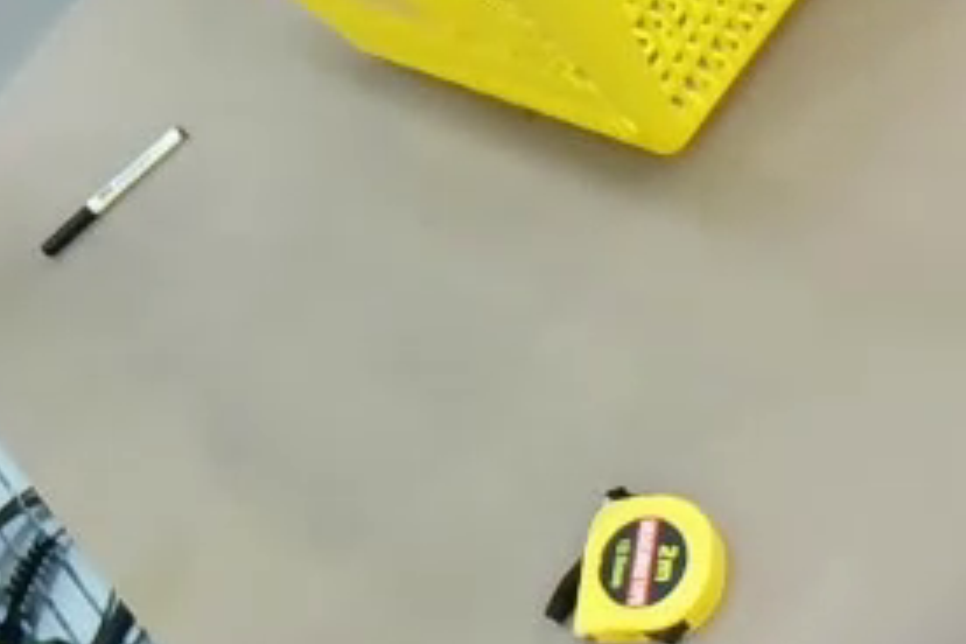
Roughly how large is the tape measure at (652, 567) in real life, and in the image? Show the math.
True size ≈ 6.3 cm
Endpoints: (614, 641), (687, 502)
Size in pixels = √((687 − 614)² + (641 − 502)²) = 157 px
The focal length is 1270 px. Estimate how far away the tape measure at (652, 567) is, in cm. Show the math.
Depth = focal length × true size / size in pixels = 1270 × 6.3 / 157 = 51.0 cm
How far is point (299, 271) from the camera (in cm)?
73.0
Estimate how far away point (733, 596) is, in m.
0.500
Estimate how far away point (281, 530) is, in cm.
64.6
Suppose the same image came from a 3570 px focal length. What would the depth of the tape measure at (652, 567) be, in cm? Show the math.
Depth = focal length × true size / size in pixels = 3570 × 6.3 / 157 = 143.3 cm
